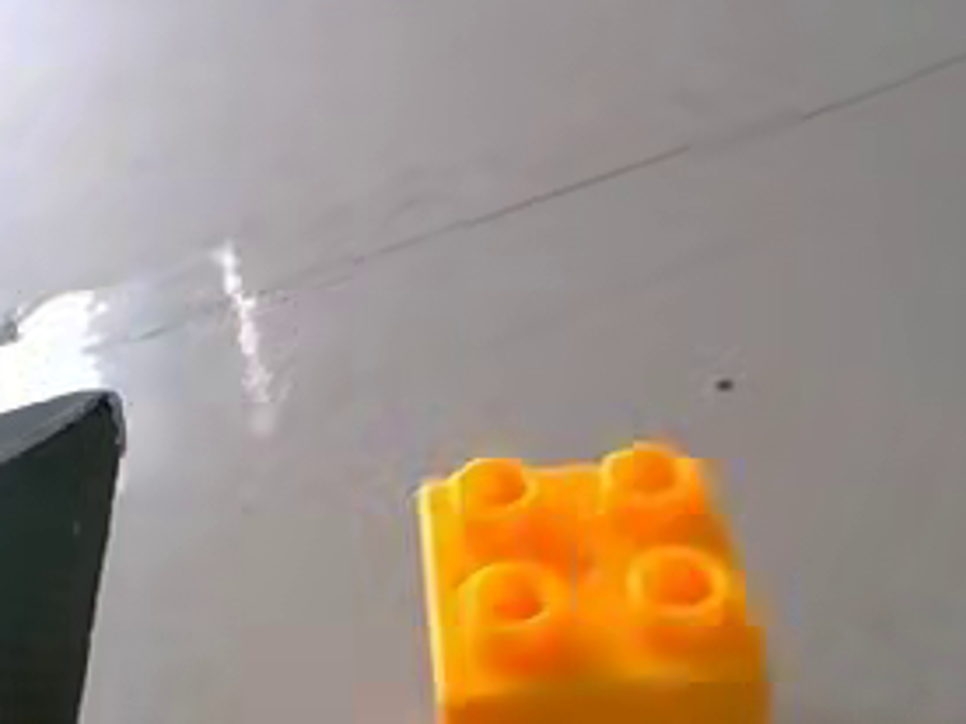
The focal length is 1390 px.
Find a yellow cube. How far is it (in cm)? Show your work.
Position in the image: (600, 683)
Endpoints: (438, 700), (765, 670)
Size in the image = √((765 − 438)² + (700 − 670)²) = 328 px
True size ≈ 2.9 cm
Distance from the camera = focal length × true size / size in the image = 1390 × 2.9 / 328 = 12.3 cm
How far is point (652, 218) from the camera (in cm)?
26.4
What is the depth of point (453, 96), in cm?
31.9
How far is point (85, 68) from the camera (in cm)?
34.7
